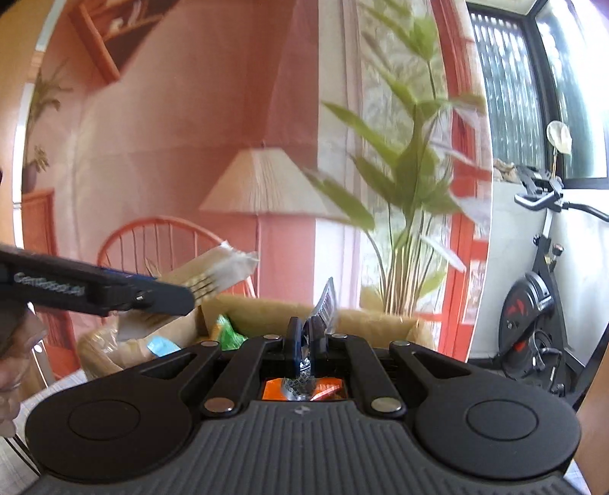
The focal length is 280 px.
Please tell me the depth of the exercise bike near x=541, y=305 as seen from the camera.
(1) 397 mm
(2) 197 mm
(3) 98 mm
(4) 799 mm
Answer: 4
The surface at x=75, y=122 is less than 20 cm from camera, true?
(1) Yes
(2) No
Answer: 2
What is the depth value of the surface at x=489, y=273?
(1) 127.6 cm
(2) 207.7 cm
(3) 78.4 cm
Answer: 1
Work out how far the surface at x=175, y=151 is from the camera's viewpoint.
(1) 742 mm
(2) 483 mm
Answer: 2
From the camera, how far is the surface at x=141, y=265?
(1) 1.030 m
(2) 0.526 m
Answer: 2
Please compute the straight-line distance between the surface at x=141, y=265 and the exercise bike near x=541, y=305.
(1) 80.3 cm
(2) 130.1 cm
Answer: 2
